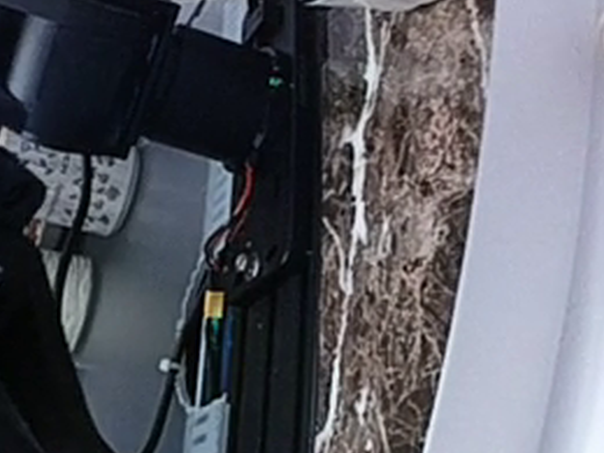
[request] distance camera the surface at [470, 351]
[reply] Relative to the camera, the surface at [470, 351] sits at a depth of 19.0 centimeters.
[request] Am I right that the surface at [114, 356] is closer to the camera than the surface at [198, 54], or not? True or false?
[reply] false
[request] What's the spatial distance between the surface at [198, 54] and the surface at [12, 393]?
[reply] The distance from the surface at [198, 54] to the surface at [12, 393] is 26.0 centimeters.
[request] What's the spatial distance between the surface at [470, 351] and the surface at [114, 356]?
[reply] A straight line from the surface at [470, 351] to the surface at [114, 356] would be 43.9 centimeters long.
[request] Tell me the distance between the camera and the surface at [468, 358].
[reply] The estimated depth of the surface at [468, 358] from the camera is 18.9 centimeters.
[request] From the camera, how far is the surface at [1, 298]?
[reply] Measured from the camera, the surface at [1, 298] is 14.5 centimeters away.
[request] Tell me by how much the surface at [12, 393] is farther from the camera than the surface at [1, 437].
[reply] Seen from the camera, the surface at [12, 393] lies further off than the surface at [1, 437] by about 3.3 centimeters.
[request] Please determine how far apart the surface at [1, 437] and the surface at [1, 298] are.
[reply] distance from the surface at [1, 437] to the surface at [1, 298] is roughly 4.2 centimeters
